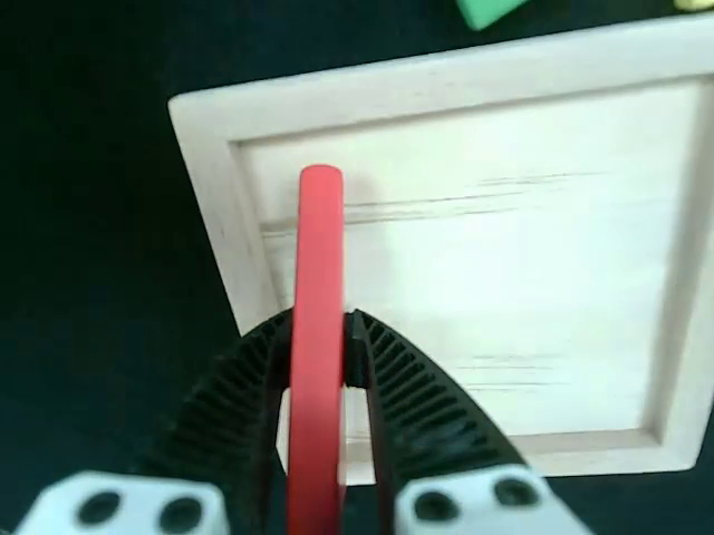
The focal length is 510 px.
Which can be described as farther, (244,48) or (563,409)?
(563,409)

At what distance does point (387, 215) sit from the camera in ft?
0.43

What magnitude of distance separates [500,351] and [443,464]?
74 millimetres

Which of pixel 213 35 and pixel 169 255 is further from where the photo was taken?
pixel 169 255

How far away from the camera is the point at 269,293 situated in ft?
0.47

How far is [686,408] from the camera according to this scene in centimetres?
15.4

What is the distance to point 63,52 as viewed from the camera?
0.389 feet

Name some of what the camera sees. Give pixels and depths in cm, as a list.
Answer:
- square wooden tray (204, 144): 11.8 cm

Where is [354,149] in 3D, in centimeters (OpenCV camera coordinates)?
(0.1, -2.7, 12.3)

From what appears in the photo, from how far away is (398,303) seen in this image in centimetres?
14.5

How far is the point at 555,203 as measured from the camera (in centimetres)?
12.9

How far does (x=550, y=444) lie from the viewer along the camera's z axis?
6.50 inches

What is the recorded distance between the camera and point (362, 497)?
0.606ft

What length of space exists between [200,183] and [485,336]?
91mm

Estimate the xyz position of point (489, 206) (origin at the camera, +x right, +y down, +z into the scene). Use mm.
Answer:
(36, -14, 130)

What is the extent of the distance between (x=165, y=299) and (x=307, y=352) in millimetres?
64

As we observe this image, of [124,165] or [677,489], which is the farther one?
[677,489]

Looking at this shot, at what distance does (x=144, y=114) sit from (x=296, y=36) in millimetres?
42
